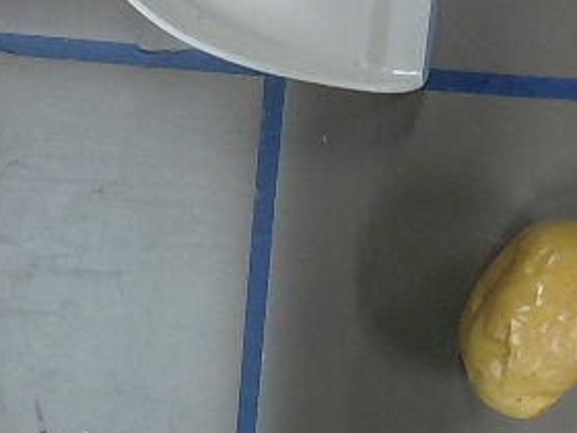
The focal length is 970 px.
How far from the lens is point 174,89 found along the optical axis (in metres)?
0.450

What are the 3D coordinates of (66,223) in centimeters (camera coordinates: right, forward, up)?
(-10.5, 45.9, -0.4)

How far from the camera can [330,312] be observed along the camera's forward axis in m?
0.468

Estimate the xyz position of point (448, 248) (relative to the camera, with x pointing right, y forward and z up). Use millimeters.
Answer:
(77, 464, -16)

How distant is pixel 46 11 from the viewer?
0.443 meters

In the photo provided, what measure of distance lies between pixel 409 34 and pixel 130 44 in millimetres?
126

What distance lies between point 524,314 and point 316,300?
101 millimetres

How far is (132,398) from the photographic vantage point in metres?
0.474

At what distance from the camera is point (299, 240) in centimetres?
46.2

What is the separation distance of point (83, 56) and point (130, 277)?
0.105 meters

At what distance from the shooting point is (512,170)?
18.05 inches

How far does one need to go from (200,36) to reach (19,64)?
0.087 m

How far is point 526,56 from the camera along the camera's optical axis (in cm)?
45.0

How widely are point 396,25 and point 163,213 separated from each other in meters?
0.138

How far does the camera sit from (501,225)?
463 millimetres

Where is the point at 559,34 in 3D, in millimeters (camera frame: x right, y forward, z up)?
(123, 448, 83)

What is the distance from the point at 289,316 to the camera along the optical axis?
46.8 cm

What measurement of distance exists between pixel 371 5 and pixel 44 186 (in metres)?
0.173
